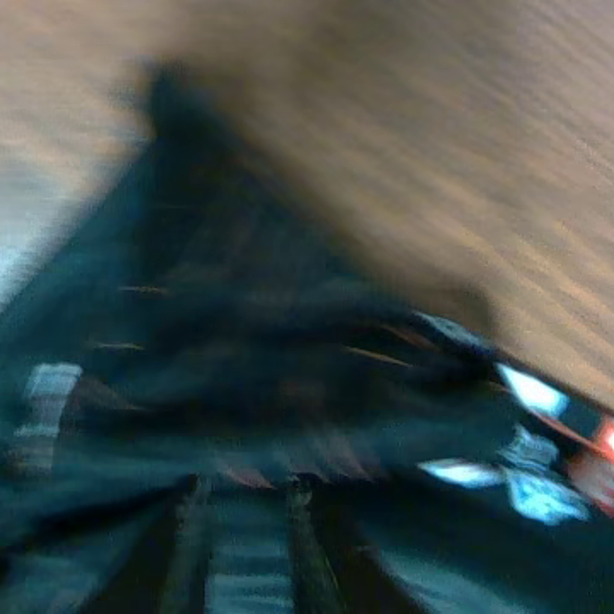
how far left or right do the fingers have to go to be in line with the orange tag at pixel (613, 476)
Round it. Reply in plain English.

Something like 6 inches to the right.

How far from the camera would you say the dark cloth at pixel (212, 403) is? Round it. Reply in plain English.

The depth is 7 inches.

remaining end effector advance to the orange tag at pixel (613, 476)? Round it. Reply in plain English.

Something like 4 inches.

Relative to where the hand is now, is the dark cloth at pixel (212, 403) left or right? Reply in plain English.

The answer is left.

